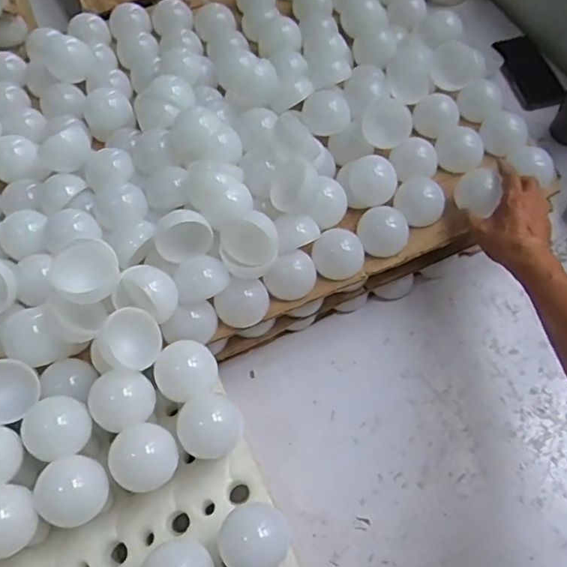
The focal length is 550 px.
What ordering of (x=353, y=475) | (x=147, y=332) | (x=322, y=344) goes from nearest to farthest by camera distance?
(x=147, y=332) < (x=353, y=475) < (x=322, y=344)

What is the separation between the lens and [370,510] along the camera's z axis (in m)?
0.650

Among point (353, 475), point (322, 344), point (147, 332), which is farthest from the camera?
point (322, 344)

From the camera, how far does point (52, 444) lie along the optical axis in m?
0.569

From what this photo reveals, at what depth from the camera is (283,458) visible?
0.684 m

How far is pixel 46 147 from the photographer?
71.4 centimetres

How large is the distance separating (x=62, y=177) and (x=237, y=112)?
9.61 inches

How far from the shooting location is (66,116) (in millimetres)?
812

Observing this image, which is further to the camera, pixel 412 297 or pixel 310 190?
pixel 412 297

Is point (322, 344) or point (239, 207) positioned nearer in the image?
point (239, 207)

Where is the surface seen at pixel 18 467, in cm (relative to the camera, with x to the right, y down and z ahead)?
(-26.8, 18.7, 56.7)

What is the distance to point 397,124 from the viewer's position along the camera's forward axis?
75.2 cm

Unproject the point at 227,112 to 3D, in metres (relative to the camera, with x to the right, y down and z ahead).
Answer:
(-0.074, -0.228, 0.751)

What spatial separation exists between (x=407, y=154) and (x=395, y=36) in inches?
8.62

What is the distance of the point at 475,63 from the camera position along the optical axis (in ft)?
2.549

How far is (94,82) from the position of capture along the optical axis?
84.3 cm

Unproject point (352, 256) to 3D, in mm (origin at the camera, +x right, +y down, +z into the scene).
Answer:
(88, -34, 693)

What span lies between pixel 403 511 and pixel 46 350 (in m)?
0.452

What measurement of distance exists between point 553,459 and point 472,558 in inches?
6.26

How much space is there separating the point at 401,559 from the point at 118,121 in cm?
68.4

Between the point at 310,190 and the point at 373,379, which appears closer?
the point at 310,190

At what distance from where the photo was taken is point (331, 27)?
0.851 m

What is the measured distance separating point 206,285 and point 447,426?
0.352 m
